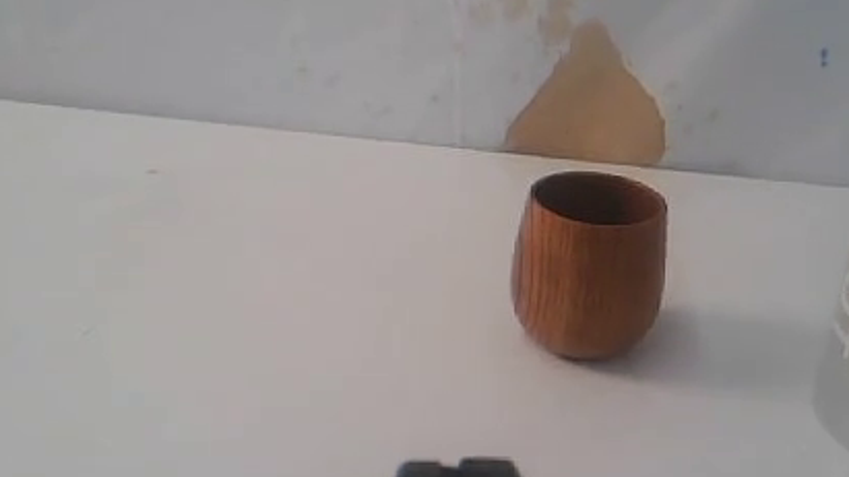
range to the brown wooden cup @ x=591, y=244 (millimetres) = 462
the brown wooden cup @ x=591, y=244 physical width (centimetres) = 7
